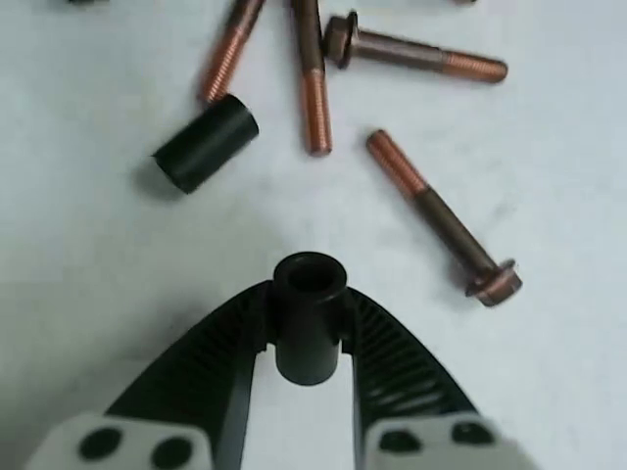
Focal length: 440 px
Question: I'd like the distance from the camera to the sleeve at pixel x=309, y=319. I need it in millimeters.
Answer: I'd estimate 117 mm.

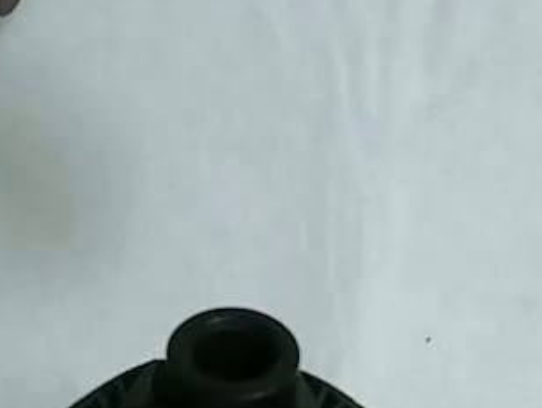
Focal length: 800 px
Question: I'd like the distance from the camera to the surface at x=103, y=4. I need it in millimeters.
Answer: I'd estimate 178 mm.

